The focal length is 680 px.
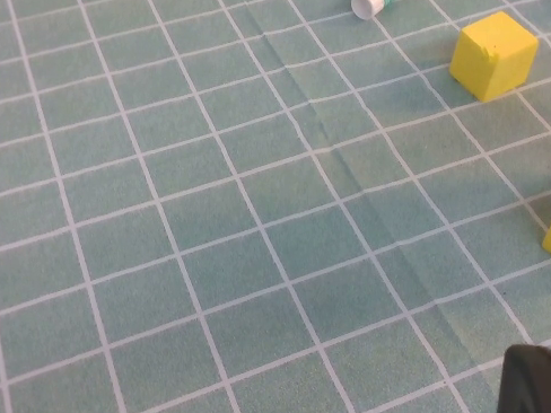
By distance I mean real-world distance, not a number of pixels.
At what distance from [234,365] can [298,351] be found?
0.03 meters

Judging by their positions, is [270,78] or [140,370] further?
[270,78]

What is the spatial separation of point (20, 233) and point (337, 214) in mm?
176

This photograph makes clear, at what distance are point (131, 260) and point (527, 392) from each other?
298mm

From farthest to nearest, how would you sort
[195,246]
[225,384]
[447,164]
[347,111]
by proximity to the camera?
[347,111] → [447,164] → [195,246] → [225,384]

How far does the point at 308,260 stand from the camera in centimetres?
36.9

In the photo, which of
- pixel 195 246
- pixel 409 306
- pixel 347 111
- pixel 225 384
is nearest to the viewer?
pixel 225 384

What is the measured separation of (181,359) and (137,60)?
0.23 m

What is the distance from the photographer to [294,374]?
0.33 meters

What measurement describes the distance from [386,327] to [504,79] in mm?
193

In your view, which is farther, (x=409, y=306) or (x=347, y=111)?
(x=347, y=111)

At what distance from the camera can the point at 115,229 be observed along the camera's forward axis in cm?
38.7

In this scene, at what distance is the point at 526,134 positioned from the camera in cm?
42.4

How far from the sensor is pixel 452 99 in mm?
446

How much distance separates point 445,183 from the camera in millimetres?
401

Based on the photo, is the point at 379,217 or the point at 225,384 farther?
the point at 379,217

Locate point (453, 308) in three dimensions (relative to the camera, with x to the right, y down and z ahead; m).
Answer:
(0.091, 0.052, 0.347)

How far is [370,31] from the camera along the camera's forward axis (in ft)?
1.63

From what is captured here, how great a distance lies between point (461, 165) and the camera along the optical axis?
0.41m

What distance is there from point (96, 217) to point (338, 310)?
0.15 m

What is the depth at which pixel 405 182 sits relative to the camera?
0.40 meters

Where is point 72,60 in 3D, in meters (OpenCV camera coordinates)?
(-0.140, -0.101, 0.483)

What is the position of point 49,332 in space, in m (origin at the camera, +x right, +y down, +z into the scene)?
(-0.113, 0.063, 0.346)
